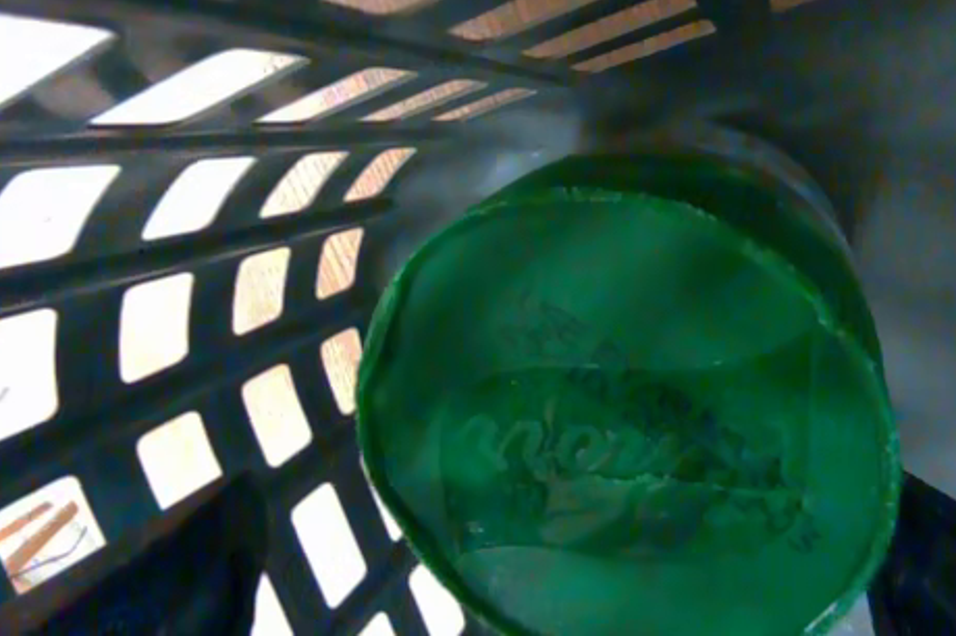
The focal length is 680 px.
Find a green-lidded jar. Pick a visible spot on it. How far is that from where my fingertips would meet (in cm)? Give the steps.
Where the fingertips would meet: at (557, 502), depth ≈ 9.5 cm
Green-lidded jar: at (626, 410), depth ≈ 8.0 cm
Forward = object depth − fingertip depth = 8.0 − 9.5 = -1.5 cm
Right of the fingertips ≈ 0.8 cm
Down from the fingertips ≈ -1.6 cm
Distance = √(forward² + right² + down²) = √((-1.5)² + 0.8² + (-1.6)²) = 2.3 cm
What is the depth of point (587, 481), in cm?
8.3
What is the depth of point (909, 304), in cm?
14.4
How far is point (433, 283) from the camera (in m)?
0.083
